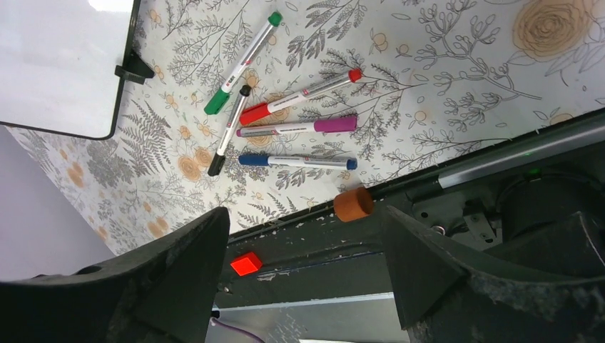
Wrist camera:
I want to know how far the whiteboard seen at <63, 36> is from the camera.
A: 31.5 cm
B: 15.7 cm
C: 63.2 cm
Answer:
A
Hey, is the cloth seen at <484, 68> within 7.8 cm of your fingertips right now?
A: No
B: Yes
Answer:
A
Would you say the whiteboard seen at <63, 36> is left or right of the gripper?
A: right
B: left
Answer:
B
